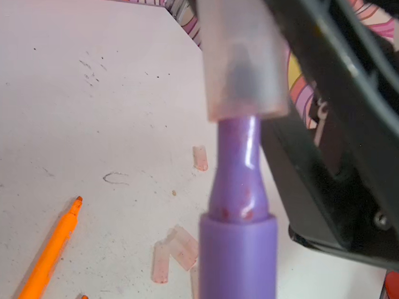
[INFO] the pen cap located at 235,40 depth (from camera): 5.7 centimeters
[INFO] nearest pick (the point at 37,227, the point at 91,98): the point at 37,227
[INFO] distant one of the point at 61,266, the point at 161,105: the point at 161,105
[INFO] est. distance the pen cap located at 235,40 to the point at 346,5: 1.9 centimeters
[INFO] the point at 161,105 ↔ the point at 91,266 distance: 27.7 centimeters
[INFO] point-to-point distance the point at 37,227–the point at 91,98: 19.5 centimeters
